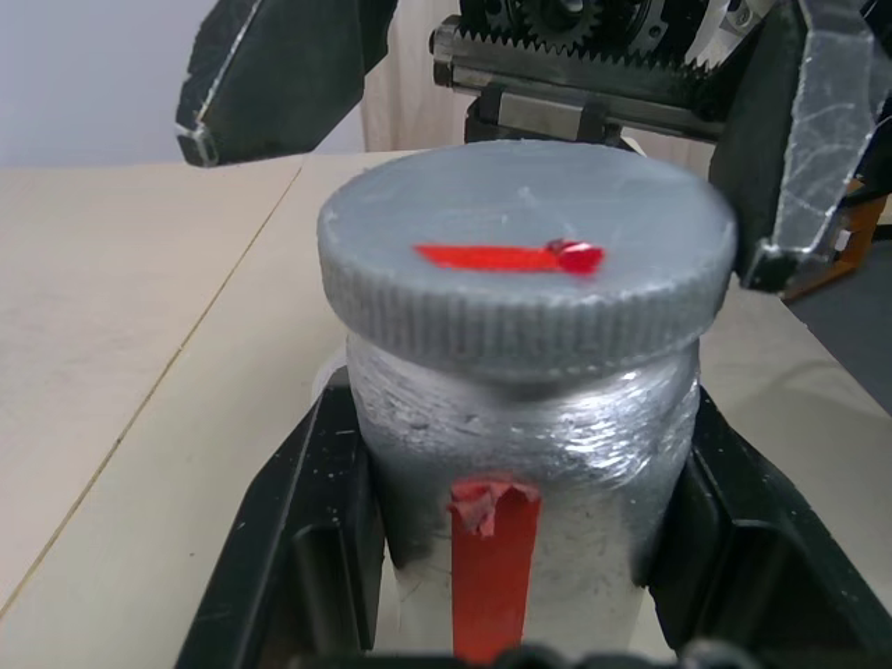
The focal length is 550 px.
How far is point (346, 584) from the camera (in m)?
0.06
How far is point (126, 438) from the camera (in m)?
0.26
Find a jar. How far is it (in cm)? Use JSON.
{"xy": [547, 382], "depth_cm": 5.2}
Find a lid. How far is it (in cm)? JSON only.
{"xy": [661, 223], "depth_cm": 5.9}
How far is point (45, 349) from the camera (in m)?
0.32
